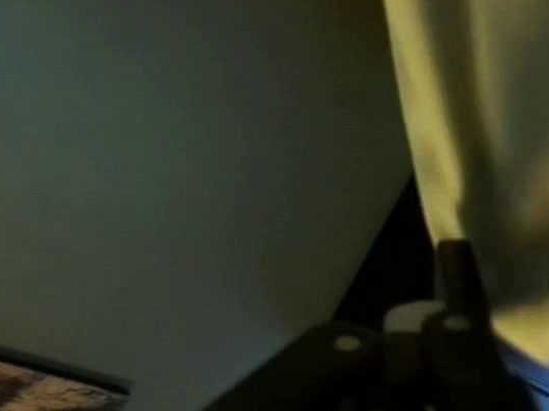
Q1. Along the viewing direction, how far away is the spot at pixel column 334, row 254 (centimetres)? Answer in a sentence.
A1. Along the camera's viewing axis, the spot at pixel column 334, row 254 is 218.7 cm out.

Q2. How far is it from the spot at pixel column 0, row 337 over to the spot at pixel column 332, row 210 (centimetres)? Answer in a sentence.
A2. The segment joining the spot at pixel column 0, row 337 and the spot at pixel column 332, row 210 has a length of 89.9 cm.

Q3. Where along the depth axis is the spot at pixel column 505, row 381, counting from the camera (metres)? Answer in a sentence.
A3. The depth of the spot at pixel column 505, row 381 is 0.100 m.

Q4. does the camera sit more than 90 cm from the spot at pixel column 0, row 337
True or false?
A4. true

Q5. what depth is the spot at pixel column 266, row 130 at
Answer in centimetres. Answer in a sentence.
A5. The estimated depth of the spot at pixel column 266, row 130 from the camera is 197.3 cm.

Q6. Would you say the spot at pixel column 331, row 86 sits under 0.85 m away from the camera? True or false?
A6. false

